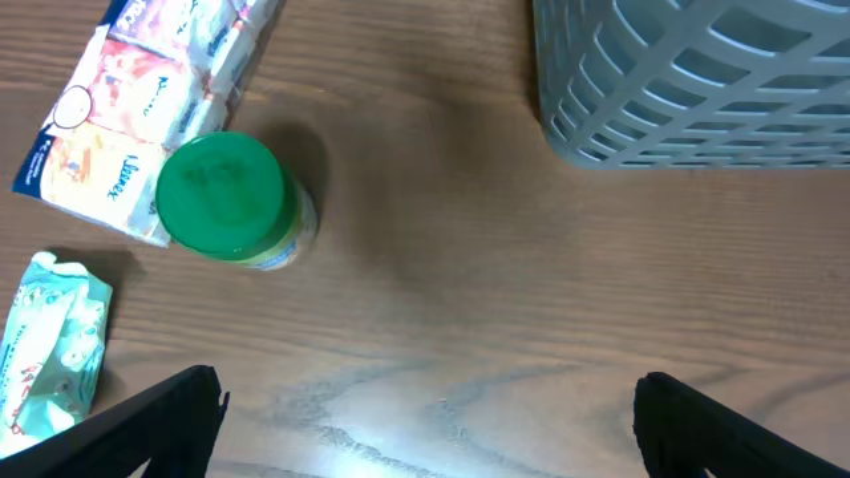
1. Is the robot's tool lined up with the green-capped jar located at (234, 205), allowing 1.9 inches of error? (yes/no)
no
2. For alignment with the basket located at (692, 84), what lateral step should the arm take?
Approximately 9.8 centimeters to the right.
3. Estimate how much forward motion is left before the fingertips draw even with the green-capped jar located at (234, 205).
About 13.6 centimeters, forward only.
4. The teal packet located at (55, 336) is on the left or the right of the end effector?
Left, no doubt.
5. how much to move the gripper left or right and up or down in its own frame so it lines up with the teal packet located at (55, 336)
Go 21.5 centimeters to the left and 8.6 centimeters down.
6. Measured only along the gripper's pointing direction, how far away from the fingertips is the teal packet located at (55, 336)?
12.4 centimeters forward.
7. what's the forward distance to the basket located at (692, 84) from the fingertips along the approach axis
Roughly 9.6 centimeters.
